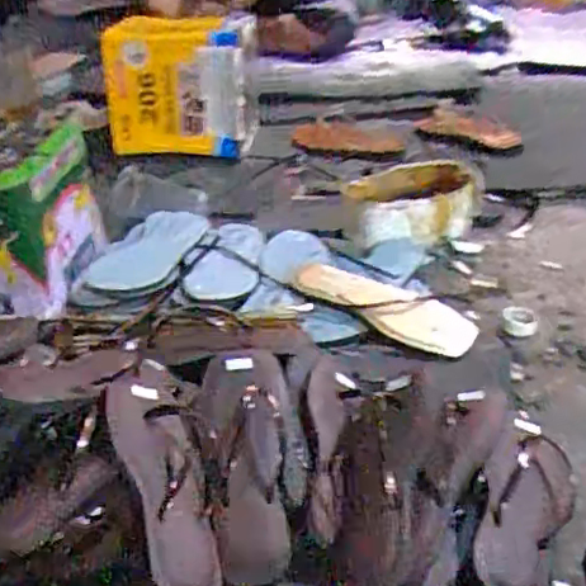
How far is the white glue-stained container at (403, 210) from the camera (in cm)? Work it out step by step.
Edges: (343, 211), (480, 200)
Actual size: about 20.9 cm
Apparent size = sqrt((480 - 343)^2 + (211 - 200)^2) = 137 px
Focal length: about 750 px
Distance = focal length * actual size / apparent size = 750 * 20.9 / 137 = 114.4 cm
